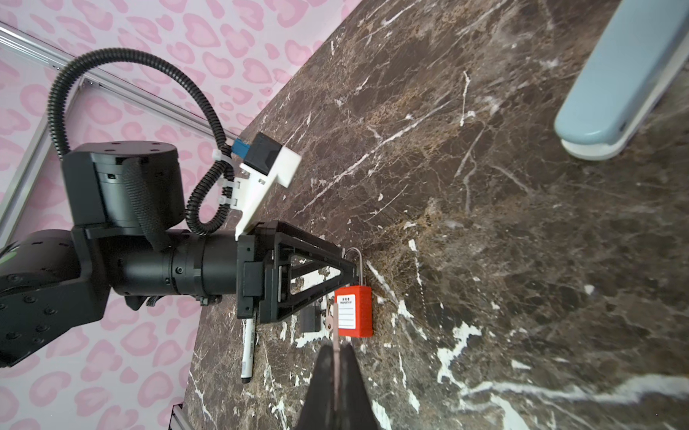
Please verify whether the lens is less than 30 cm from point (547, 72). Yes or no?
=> Yes
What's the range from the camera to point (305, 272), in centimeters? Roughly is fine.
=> About 30 cm.
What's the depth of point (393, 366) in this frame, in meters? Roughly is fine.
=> The camera is 0.23 m from point (393, 366).
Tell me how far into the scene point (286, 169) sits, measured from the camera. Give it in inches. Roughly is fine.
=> The camera is 9 in from point (286, 169).
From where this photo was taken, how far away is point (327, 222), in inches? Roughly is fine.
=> Estimated at 14 in.
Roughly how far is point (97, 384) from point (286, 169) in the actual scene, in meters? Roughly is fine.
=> Looks like 0.72 m.
